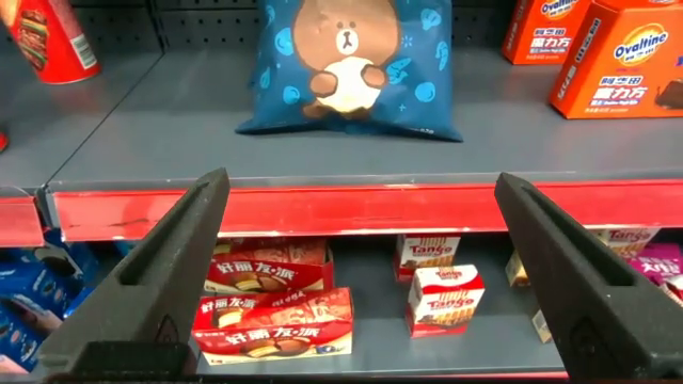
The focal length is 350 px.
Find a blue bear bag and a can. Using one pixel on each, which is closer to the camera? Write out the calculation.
Blue bear bag: at (352, 76), depth ≈ 30.0 cm
Can: at (41, 21), depth ≈ 37.6 cm
Comparison: 30.0 < 37.6
Closer to the camera: blue bear bag
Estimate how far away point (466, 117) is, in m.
0.35
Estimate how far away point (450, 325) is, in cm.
59.0
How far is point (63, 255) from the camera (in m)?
0.64
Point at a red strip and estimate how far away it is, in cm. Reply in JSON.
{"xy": [19, 222], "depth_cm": 27.8}
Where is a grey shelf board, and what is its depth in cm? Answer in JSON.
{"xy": [167, 138], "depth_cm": 32.9}
